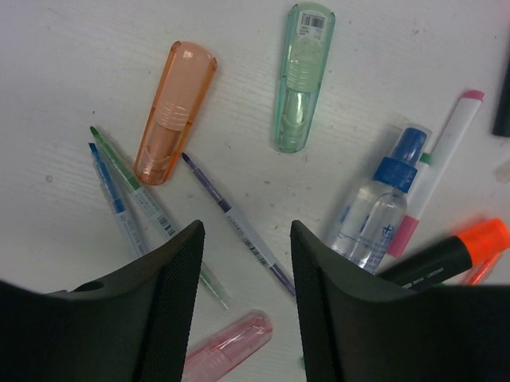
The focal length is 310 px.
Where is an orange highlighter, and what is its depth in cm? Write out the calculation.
Location: (190, 67)
Edges: (141, 181), (199, 46)
Apparent size = √((199 - 141)² + (181 - 46)²) = 147 px
True size ≈ 8.5 cm
Distance from the camera = focal length × true size / apparent size = 310 × 8.5 / 147 = 17.9 cm
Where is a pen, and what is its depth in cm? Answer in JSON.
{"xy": [243, 228], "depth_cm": 20.7}
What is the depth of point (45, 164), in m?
0.186
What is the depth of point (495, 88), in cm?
20.9
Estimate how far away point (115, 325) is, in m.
0.060
